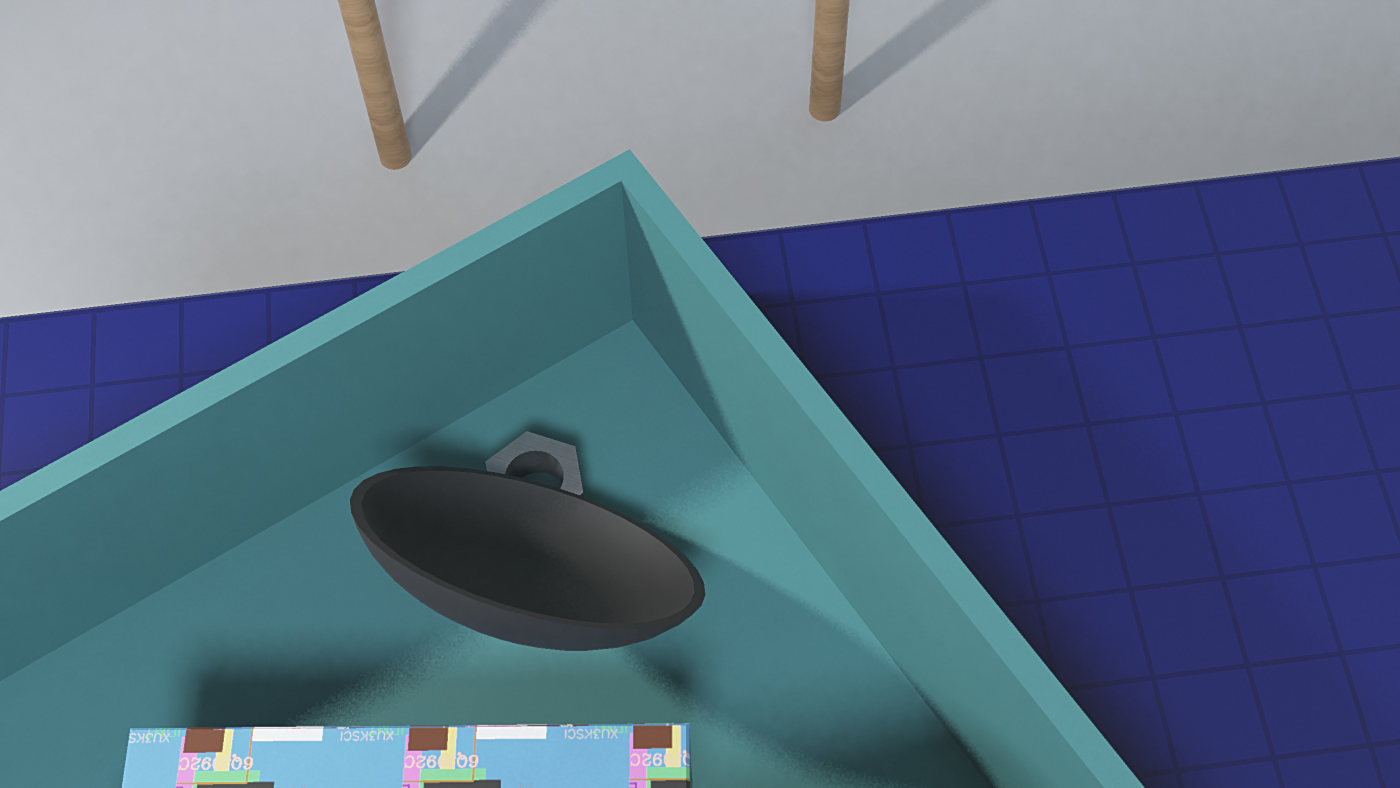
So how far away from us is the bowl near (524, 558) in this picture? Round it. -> around 21 in
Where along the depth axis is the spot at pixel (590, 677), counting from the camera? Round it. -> around 21 in
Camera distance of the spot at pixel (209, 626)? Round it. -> around 21 in
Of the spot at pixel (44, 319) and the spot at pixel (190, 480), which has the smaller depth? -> the spot at pixel (190, 480)
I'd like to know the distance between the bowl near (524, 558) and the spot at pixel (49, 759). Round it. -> around 5 in
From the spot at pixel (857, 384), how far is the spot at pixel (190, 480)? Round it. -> around 8 in
